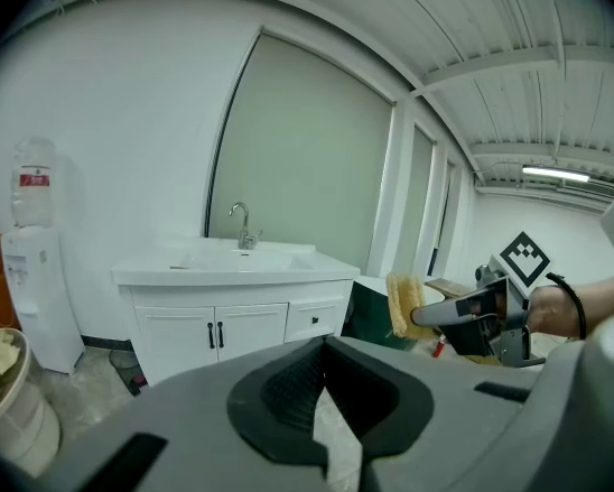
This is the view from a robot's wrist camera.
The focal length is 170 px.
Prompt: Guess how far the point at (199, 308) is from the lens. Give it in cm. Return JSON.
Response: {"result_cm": 54.5}

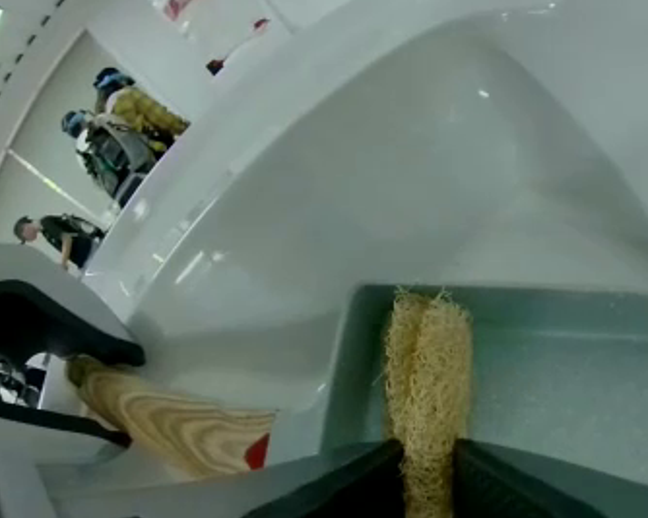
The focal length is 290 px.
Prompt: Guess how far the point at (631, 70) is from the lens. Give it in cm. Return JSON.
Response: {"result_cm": 6.4}

